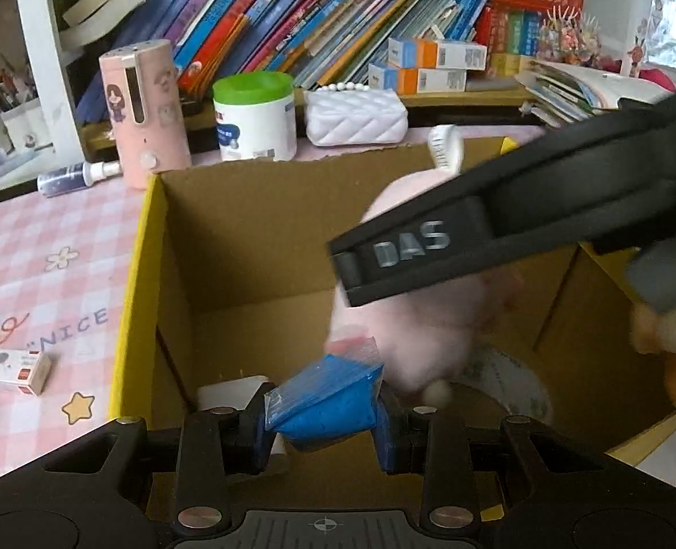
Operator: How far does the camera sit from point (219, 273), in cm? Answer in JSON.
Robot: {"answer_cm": 28.9}
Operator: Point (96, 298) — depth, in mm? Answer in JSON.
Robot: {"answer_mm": 323}
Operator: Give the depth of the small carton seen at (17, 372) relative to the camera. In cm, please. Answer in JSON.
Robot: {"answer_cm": 24.3}
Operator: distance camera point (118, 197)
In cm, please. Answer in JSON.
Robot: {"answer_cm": 45.2}
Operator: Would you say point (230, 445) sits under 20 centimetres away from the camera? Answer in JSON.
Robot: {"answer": true}
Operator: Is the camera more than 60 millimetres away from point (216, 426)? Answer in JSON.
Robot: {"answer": true}
